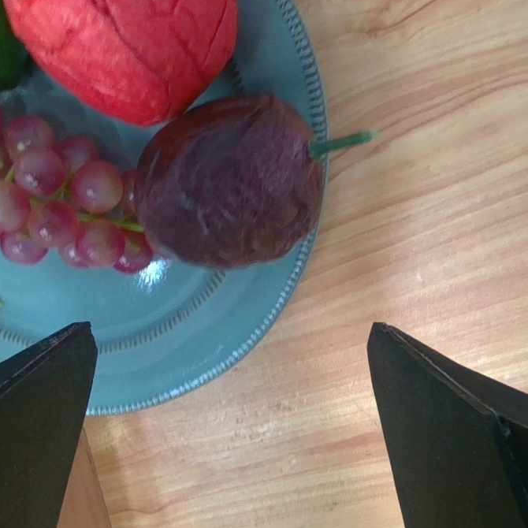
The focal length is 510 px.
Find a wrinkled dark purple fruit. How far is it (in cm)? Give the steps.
Pixel: (231, 179)
Edges: (134, 205), (319, 163)
Apparent size = √((319 − 134)² + (205 − 163)²) = 190 px
Real size ≈ 5.7 cm
Distance = focal length × real size / apparent size = 510 × 5.7 / 190 = 15.3 cm
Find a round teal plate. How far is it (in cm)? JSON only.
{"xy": [53, 297], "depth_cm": 22.7}
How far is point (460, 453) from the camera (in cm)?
8.9
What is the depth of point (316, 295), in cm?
21.5
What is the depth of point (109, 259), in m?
0.186
